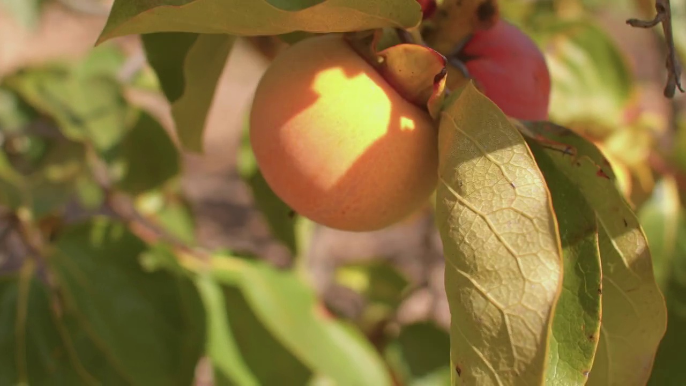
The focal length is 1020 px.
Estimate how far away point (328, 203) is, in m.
0.326
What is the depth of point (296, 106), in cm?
32.3
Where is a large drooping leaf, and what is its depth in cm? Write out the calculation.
Pixel: (496, 247)
Opposite edges: (471, 84), (510, 383)
Apparent span = sqrt((510 - 471)**2 + (383 - 84)**2) = 302 px
Real span ~ 8.6 cm
Distance from the camera = focal length * real span / apparent span = 1020 * 8.6 / 302 = 29.0 cm
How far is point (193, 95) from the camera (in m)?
0.362
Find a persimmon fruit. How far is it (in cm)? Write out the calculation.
Pixel: (340, 138)
Opposite edges: (270, 64), (410, 214)
Apparent span = sqrt((410 - 270)**2 + (214 - 64)**2) = 205 px
Real span ~ 6.5 cm
Distance from the camera = focal length * real span / apparent span = 1020 * 6.5 / 205 = 32.3 cm
